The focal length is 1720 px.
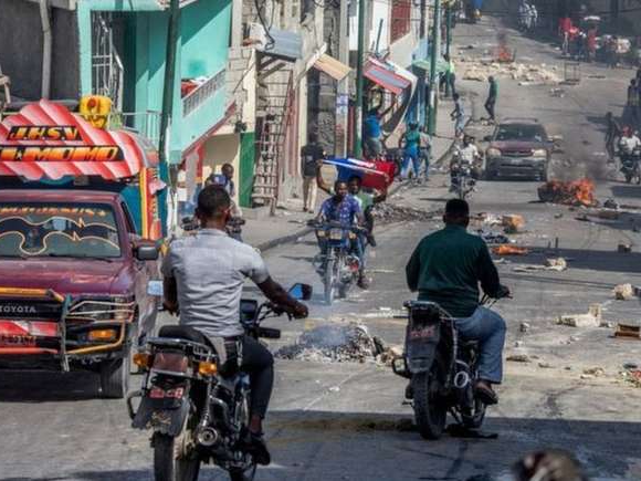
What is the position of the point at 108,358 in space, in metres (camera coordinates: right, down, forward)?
(-1.67, 0.93, 13.61)

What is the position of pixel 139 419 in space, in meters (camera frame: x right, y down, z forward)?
(-0.90, 0.89, 8.59)

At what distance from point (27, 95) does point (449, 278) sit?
1893 centimetres

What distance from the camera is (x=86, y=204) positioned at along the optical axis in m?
15.0

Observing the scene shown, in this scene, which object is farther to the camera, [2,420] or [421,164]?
[421,164]

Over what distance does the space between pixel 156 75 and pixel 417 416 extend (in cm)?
2317

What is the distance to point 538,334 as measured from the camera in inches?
796

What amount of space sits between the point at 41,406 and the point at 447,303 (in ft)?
11.2

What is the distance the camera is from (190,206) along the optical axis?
3070 cm

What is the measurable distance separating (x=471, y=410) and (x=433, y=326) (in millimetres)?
772

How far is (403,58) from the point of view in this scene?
69.4m

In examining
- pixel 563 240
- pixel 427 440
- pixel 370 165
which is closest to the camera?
pixel 427 440

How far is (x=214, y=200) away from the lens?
9219 mm

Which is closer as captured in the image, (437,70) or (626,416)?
(626,416)

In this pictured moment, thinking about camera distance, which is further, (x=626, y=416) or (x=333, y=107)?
(x=333, y=107)

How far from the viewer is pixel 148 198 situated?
65.3 ft

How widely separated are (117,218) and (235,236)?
31.4ft

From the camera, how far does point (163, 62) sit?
34.2 metres

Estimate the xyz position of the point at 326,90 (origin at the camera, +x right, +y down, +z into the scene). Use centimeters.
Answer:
(19, -463, 5295)

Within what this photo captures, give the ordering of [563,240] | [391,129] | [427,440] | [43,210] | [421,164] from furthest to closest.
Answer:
[391,129] → [421,164] → [563,240] → [43,210] → [427,440]

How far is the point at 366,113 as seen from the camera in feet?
195

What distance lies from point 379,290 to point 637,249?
1054 centimetres

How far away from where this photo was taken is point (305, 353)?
663 inches
